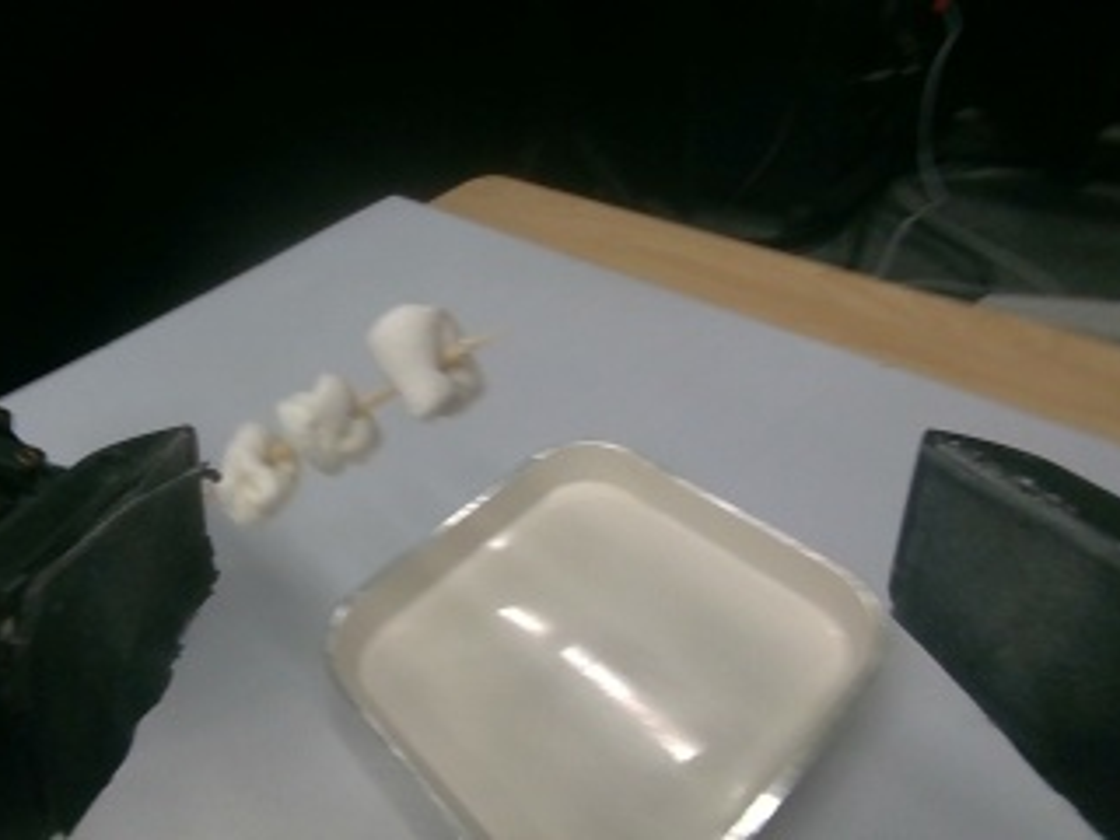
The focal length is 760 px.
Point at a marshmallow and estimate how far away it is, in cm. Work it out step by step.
Position in the image: (425, 358)
Edges: (399, 306), (451, 410)
Size in pixels = √((451 - 399)² + (410 - 306)²) = 116 px
Real size ≈ 2.6 cm
Depth = focal length × real size / size in pixels = 760 × 2.6 / 116 = 17.0 cm
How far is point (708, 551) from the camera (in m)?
0.30
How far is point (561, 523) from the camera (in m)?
0.32
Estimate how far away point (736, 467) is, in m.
0.33
